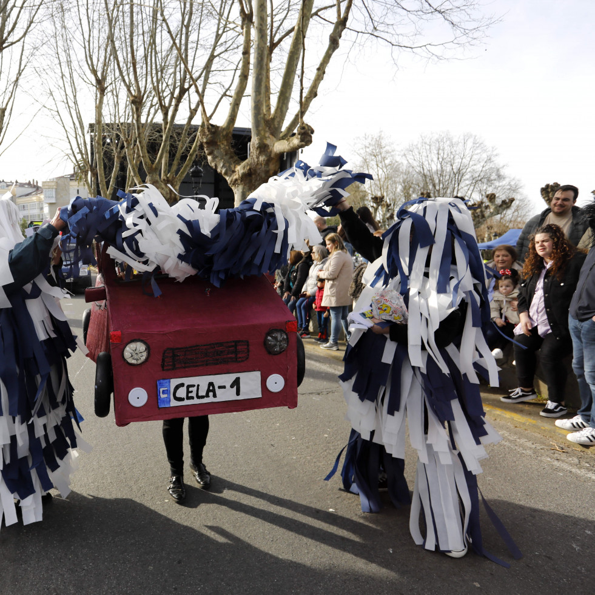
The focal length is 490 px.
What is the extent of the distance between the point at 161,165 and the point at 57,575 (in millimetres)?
11522

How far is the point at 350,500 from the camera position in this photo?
2.95 m

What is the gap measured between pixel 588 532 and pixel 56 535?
2802mm

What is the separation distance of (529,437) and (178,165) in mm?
14443

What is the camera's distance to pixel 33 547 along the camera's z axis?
96.4 inches

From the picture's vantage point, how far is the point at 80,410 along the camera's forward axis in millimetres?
4738

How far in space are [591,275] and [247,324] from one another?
302cm

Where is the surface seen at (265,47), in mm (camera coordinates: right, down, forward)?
(-402, -3188, 6285)

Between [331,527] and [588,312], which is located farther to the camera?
[588,312]

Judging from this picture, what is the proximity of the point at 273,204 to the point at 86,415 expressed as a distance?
10.7 ft

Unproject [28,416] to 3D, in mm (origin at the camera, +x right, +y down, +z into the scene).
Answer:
(-1344, 595, 2465)

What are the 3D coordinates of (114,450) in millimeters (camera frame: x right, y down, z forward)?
(-1359, 1134, 3656)

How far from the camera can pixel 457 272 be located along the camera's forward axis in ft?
8.00

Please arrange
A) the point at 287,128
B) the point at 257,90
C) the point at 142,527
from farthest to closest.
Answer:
the point at 287,128
the point at 257,90
the point at 142,527

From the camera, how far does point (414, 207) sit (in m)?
2.58

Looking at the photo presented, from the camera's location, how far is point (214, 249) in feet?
7.04

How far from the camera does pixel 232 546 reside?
8.12ft

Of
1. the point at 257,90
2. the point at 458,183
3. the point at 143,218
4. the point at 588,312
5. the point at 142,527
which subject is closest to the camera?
the point at 143,218

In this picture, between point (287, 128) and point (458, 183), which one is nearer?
point (287, 128)

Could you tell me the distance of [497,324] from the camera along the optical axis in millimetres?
5184

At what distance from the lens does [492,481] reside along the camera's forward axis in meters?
3.20

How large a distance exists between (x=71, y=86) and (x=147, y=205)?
15613mm

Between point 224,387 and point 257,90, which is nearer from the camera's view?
point 224,387
